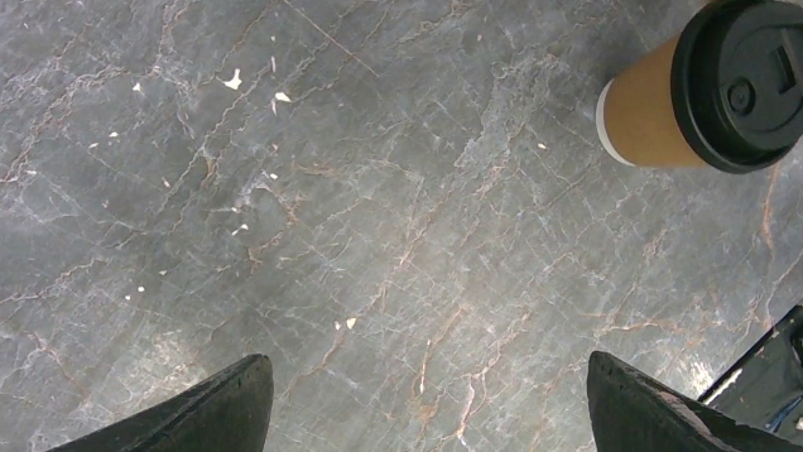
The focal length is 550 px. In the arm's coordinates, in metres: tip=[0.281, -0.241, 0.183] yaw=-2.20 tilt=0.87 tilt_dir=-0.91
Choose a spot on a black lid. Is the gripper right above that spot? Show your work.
Black lid: pixel (750, 67)
Spot straight below the gripper: (337, 311)
Gap right in the image ≈ 0.187 m
Gap up in the image ≈ 0.120 m
Image right, in the arm's axes = (cos(yaw), sin(yaw)) = (cos(-2.20), sin(-2.20)) = (-0.589, -0.808)
Image up, in the arm's axes = (-sin(yaw), cos(yaw)) = (0.808, -0.589)
Move = gap right × image right + gap up × image up = 0.187 × (-0.589, -0.808) + 0.120 × (0.808, -0.589) = (-0.013, -0.222) m
Target = tip + move = (0.281, -0.241) + (-0.013, -0.222) = (0.268, -0.463) m
Distance to move = √((-0.013)² + (-0.222)²) = 0.222 m
Lined up (within 0.02 m)? 0.222 ≥ 0.02, so no
